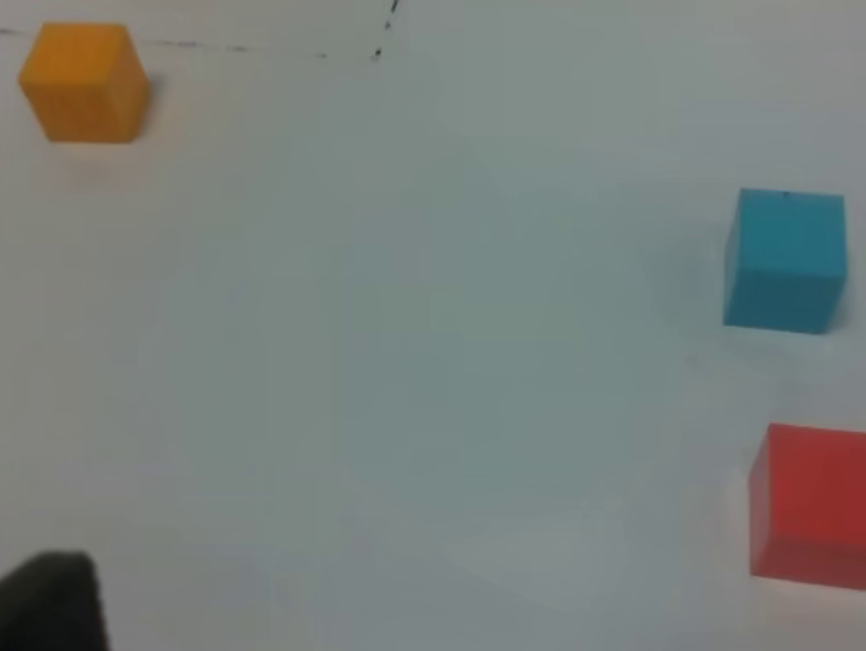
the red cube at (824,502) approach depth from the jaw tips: 7.4 in
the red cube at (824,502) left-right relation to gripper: right
